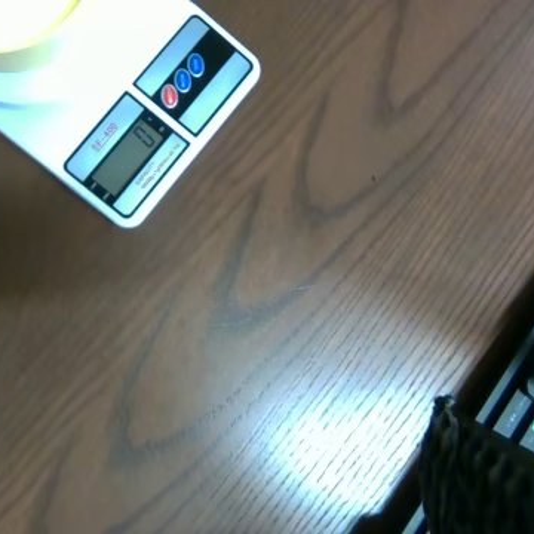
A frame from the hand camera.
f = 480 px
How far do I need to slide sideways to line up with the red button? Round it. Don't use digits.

two centimetres to the left

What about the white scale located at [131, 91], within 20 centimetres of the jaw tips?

no

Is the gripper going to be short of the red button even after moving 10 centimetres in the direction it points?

yes

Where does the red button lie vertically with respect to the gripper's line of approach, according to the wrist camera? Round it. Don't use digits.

three centimetres up

